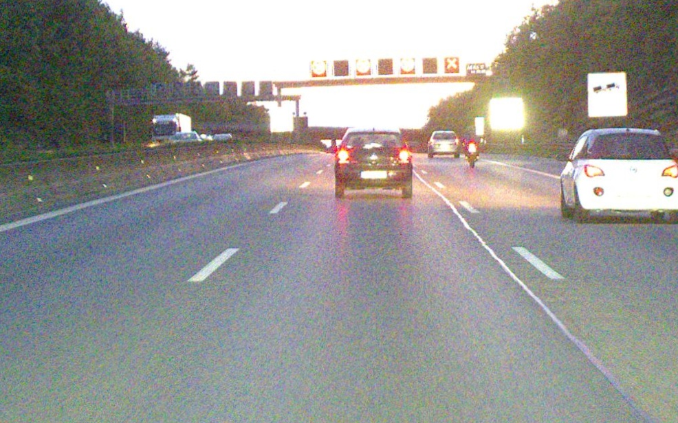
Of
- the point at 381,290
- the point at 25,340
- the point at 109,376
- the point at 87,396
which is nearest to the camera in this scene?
the point at 87,396

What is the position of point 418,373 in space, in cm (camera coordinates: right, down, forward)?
(48, 96, 1415)

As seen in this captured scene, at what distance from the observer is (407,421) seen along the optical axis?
12.0 m

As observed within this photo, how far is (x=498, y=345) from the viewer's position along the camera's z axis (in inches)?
629

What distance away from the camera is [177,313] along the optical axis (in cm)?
1867

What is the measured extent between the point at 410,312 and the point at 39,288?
436cm

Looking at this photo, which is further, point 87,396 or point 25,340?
point 25,340

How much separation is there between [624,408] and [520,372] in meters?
1.86

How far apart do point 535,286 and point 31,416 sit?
10000 mm

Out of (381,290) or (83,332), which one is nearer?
(83,332)

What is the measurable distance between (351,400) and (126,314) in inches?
237

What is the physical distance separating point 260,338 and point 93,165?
1295 inches

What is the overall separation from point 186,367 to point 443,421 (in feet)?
9.82

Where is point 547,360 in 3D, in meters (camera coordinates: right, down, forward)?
(1.32, 0.95, 14.98)

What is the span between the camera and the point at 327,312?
1874cm

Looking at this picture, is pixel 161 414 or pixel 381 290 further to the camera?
pixel 381 290

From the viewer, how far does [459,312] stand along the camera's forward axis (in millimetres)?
18769

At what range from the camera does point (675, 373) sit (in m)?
14.2

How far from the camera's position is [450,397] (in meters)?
13.0

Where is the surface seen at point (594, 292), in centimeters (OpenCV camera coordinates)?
(227, 72, 2097)

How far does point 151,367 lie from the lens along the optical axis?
14568 millimetres

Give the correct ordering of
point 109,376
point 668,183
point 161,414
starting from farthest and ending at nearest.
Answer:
point 668,183
point 109,376
point 161,414

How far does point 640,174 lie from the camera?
34405 mm
